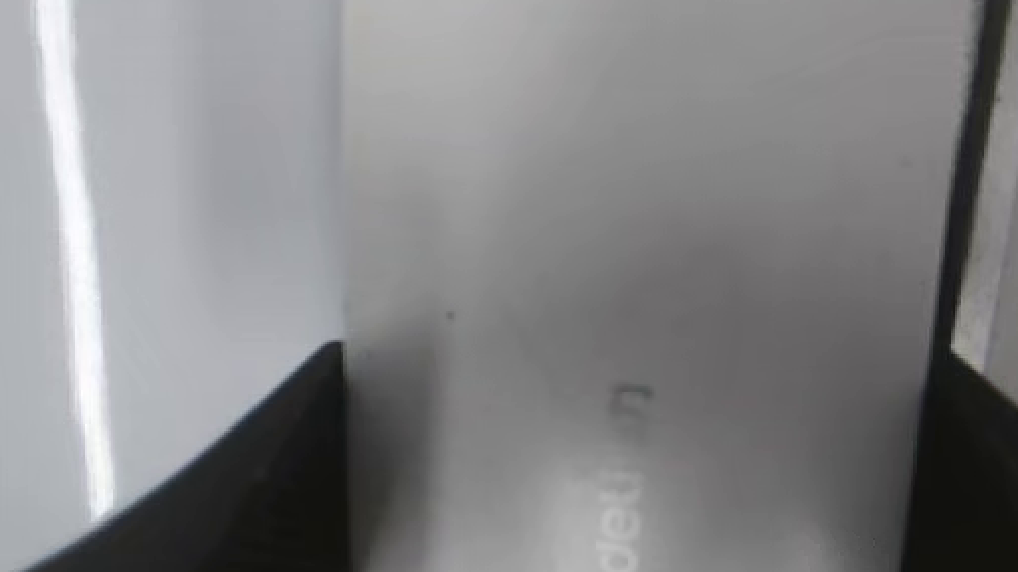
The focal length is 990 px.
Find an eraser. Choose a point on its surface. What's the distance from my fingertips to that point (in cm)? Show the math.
Where the fingertips would meet: pixel (623, 401), depth ≈ 12.1 cm
Eraser: pixel (649, 110), depth ≈ 9.8 cm
Forward = object depth - fingertip depth = 9.8 - 12.1 = -2.3 cm
Right of the fingertips ≈ 0.3 cm
Down from the fingertips ≈ -3.4 cm
Total distance = sqrt(forward^2 + right^2 + down^2) = sqrt((-2.3)^2 + 0.3^2 + (-3.4)^2) = 4.1 cm
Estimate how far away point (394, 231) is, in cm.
10.0
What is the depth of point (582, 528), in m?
0.105
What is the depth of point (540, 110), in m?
0.098
